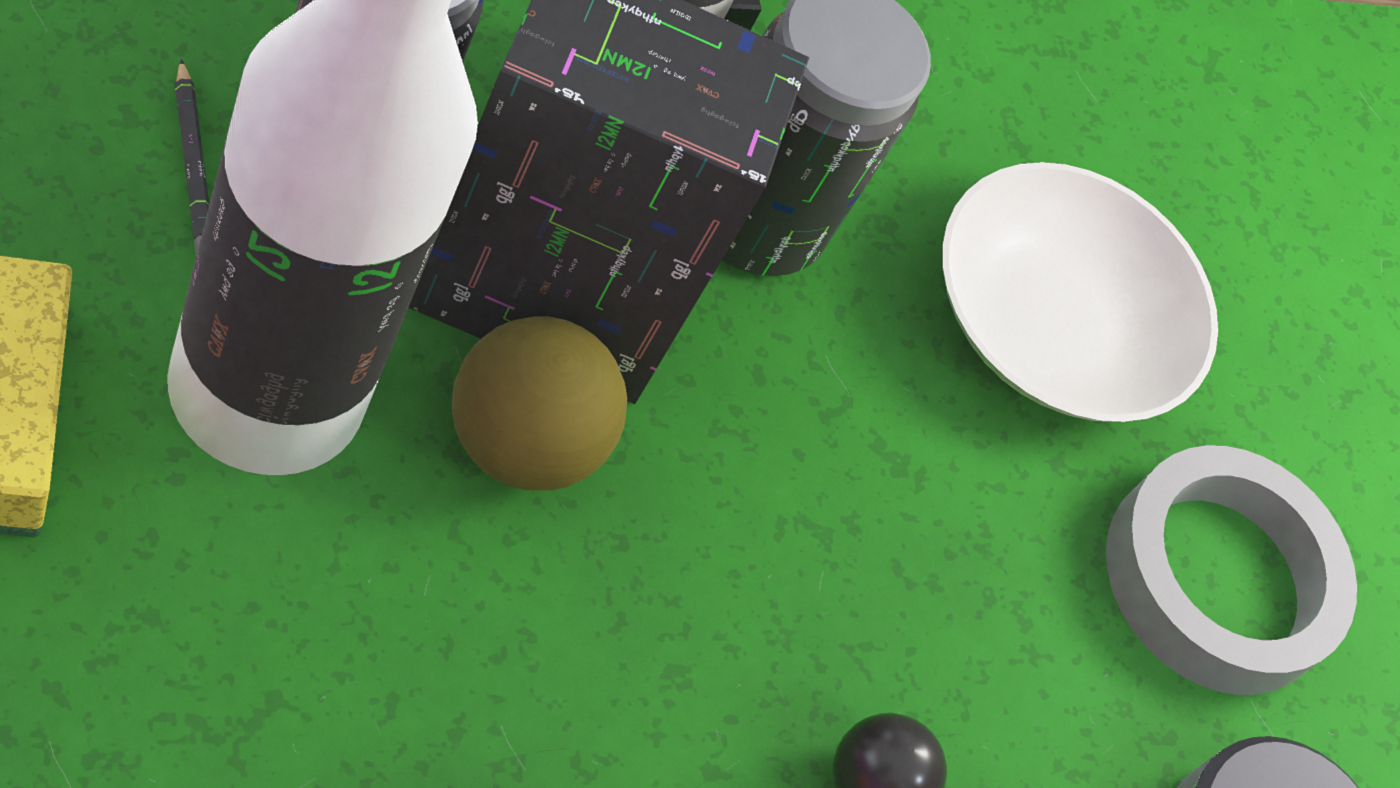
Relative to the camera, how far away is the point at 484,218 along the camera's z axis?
2.882ft

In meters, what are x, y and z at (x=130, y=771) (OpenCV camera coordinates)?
(-0.197, 0.130, 0.813)

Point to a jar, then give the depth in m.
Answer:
(832, 125), 0.911 m

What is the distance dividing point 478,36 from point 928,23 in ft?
0.731

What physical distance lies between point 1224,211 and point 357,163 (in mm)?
522

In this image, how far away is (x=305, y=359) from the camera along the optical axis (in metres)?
0.812

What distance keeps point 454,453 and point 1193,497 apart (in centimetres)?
32.5

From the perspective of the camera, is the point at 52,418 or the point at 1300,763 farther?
the point at 1300,763

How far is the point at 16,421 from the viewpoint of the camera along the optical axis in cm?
82.5

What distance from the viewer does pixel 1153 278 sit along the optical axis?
105.3 cm

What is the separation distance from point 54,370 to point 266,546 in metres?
0.100

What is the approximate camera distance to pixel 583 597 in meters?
0.901

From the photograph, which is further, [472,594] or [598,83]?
[472,594]

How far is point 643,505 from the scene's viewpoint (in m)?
0.930

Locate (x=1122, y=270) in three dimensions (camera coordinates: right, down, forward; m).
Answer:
(0.190, -0.056, 1.057)

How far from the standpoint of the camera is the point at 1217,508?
1.020 meters

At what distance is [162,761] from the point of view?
0.818m
